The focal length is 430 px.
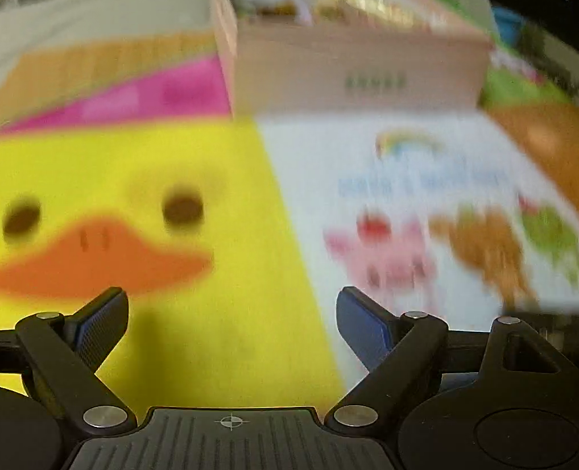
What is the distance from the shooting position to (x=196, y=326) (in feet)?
0.59

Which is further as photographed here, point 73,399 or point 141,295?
point 141,295

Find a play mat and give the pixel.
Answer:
(416,179)

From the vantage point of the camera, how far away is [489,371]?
2.99 inches

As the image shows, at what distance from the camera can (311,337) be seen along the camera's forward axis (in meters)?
0.18

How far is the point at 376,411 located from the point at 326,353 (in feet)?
0.37

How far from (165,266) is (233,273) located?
0.110ft

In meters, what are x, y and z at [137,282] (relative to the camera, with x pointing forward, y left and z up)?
(0.192, 0.071, -0.023)

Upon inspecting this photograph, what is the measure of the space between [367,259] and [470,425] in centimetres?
15.7

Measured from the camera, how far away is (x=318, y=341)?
0.596 feet

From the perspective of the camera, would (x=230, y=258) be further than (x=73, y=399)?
Yes

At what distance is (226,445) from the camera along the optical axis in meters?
0.06

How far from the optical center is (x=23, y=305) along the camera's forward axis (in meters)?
0.17

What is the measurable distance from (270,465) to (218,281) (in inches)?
5.80

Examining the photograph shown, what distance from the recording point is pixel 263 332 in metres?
0.18

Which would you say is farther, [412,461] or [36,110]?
[36,110]

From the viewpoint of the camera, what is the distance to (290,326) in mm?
185

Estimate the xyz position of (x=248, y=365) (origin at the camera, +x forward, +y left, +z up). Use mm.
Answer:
(170, 16, -54)
